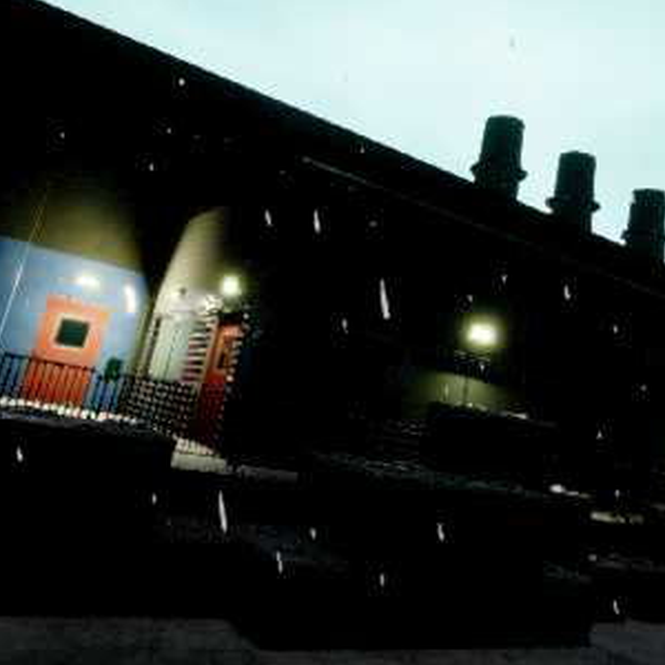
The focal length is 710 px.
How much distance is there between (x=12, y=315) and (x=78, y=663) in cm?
1242

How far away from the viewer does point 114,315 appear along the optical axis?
18754 mm

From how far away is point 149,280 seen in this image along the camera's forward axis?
62.8 ft

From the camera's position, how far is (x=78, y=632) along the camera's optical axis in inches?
303

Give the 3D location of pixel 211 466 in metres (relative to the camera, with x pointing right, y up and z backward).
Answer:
(-1.62, -1.75, -10.58)

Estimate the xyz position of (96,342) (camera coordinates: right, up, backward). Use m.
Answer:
(-5.79, -0.06, -18.69)

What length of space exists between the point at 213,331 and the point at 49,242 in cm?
594

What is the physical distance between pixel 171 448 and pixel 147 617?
5.64 feet

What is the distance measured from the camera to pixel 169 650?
25.0ft

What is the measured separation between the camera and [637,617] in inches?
494

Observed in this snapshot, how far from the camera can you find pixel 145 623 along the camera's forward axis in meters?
8.27

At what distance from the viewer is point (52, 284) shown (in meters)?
18.0

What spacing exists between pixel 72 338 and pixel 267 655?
12.4 metres

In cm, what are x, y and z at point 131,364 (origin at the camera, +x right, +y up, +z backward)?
(-493, -61, -1880)

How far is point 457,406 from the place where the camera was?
1081 centimetres

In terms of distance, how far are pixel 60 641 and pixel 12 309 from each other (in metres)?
11.9

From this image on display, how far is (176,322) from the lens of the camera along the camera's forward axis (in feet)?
57.4

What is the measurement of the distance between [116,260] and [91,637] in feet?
41.0
